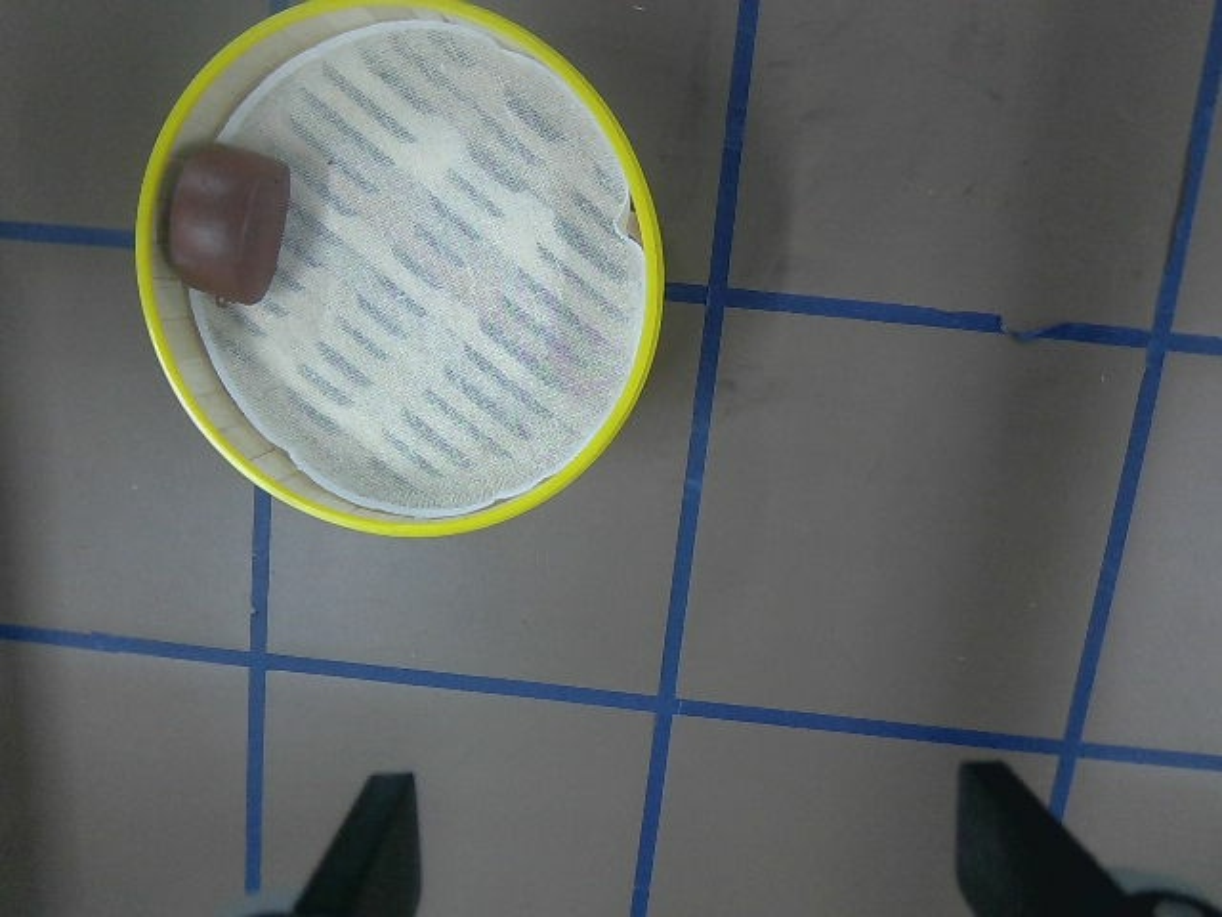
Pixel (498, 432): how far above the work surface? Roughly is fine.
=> 88 millimetres
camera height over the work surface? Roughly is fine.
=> 487 millimetres
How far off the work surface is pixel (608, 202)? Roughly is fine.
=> 90 millimetres
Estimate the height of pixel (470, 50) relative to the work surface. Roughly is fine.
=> 96 millimetres
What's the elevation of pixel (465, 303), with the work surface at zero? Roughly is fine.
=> 86 millimetres
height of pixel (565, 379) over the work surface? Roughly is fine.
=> 89 millimetres
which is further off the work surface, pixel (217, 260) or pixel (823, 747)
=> pixel (217, 260)
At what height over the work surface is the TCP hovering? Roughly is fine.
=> 341 millimetres
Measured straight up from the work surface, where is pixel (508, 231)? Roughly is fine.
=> 86 millimetres
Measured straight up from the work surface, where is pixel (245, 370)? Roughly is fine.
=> 91 millimetres
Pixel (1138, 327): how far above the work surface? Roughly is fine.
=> 0 millimetres
